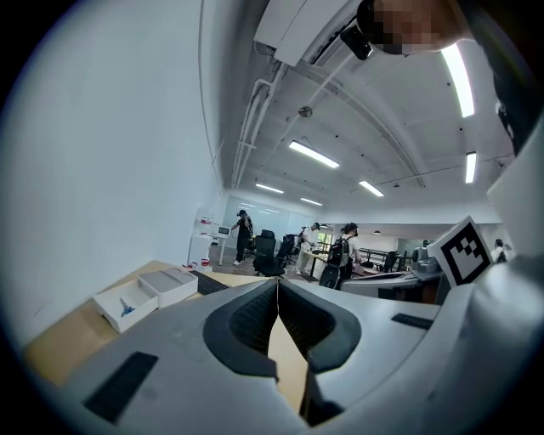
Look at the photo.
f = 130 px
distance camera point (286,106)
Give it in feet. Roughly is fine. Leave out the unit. 7
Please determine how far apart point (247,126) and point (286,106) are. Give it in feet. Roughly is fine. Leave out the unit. 3
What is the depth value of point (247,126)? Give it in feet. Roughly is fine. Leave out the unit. 6
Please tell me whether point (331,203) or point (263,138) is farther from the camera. point (331,203)
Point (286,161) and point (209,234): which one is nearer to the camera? point (209,234)
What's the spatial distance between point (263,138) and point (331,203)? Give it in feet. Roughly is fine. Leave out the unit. 13
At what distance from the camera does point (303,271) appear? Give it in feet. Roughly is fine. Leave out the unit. 12
